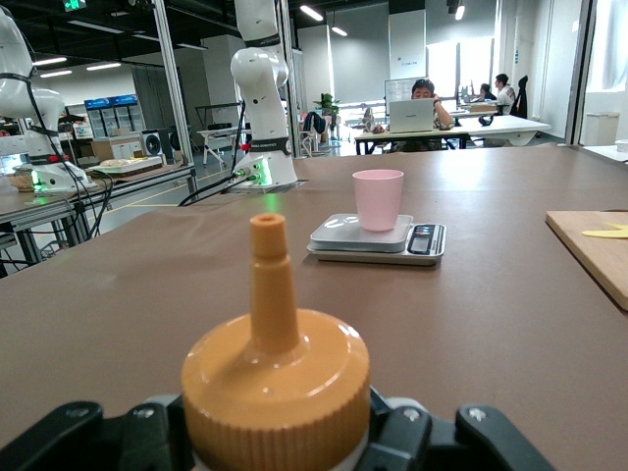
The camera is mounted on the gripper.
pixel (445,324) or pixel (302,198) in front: Pixel (445,324)
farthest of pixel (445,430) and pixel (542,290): Pixel (542,290)
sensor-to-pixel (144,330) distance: 43 centimetres
